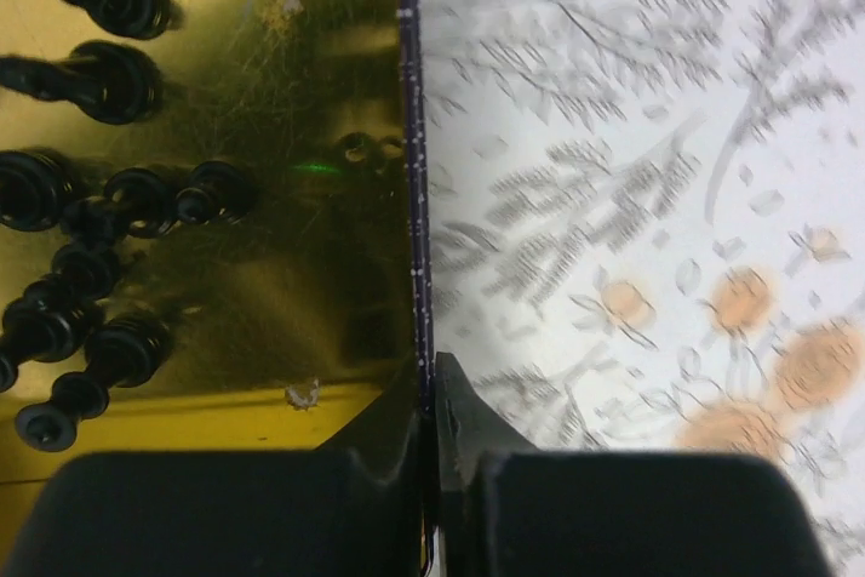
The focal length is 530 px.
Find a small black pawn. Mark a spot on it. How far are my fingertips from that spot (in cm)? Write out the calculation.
Where the fingertips would meet: pixel (433, 361), depth ~ 14.9 cm
Small black pawn: pixel (130, 344), depth ~ 15.0 cm
Ahead = object depth - fingertip depth = 15.0 - 14.9 = 0.1 cm
Right of the fingertips ~ -8.8 cm
Down from the fingertips ~ -0.4 cm
Total distance = sqrt(ahead**2 + right**2 + down**2) = sqrt(0.1**2 + (-8.8)**2 + (-0.4)**2) = 8.8 cm
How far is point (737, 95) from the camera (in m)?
0.145
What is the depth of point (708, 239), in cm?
15.7
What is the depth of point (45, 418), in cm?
14.5
